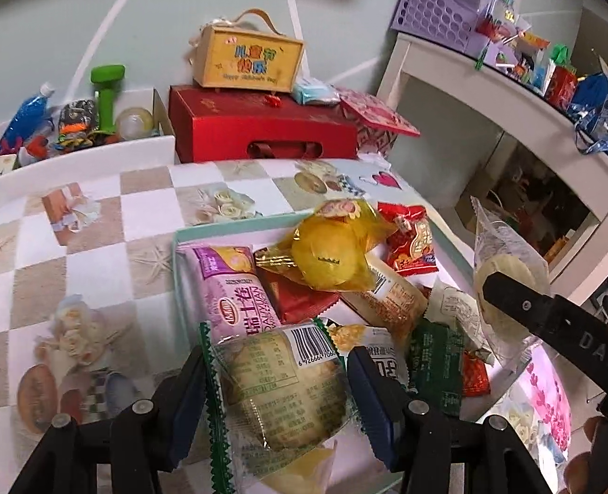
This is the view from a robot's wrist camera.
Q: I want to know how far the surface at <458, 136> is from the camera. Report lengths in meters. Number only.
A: 1.172
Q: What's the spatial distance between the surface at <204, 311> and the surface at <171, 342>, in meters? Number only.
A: 0.042
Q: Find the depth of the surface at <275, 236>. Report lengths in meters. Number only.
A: 0.271
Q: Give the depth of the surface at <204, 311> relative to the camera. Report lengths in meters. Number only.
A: 0.172
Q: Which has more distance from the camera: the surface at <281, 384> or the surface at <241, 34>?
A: surface at <241, 34>
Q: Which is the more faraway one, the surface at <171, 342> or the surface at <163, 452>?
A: surface at <171, 342>
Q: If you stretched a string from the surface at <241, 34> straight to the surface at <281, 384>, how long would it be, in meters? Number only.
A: 0.578
